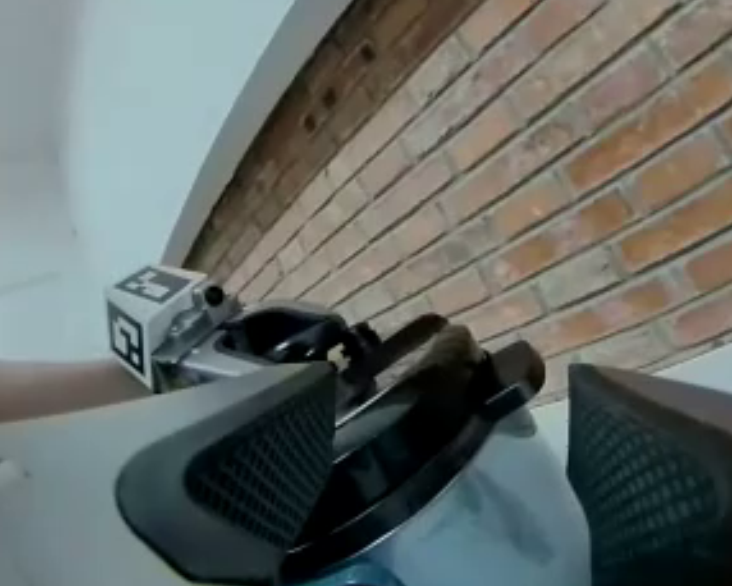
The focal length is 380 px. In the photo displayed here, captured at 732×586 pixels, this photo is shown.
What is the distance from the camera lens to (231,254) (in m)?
1.115

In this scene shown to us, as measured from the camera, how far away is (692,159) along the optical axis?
1.004ft

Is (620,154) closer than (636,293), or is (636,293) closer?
(620,154)

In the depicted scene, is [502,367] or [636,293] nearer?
[502,367]

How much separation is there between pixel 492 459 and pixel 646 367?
34.8cm

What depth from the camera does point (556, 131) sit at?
397 millimetres

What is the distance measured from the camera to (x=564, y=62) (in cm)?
35.5

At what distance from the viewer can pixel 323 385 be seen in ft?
0.331

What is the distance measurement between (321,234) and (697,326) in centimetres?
65.9

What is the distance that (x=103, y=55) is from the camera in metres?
0.949

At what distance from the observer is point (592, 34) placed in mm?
318

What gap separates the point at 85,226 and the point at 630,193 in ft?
6.225

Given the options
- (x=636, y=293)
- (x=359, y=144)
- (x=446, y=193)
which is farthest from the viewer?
(x=359, y=144)

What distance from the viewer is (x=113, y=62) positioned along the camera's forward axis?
2.988ft

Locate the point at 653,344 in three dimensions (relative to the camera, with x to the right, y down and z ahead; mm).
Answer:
(356, 85, 420)

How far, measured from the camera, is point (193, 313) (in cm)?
33.5

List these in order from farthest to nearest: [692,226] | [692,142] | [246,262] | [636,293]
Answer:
[246,262], [636,293], [692,226], [692,142]

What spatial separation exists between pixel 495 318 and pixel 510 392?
0.349m

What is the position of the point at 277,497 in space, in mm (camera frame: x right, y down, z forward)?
(-19, 43, 83)

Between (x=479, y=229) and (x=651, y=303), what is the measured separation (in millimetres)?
251

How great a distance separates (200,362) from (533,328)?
0.432m

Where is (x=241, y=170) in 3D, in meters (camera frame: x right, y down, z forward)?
(-0.314, -0.289, 0.922)
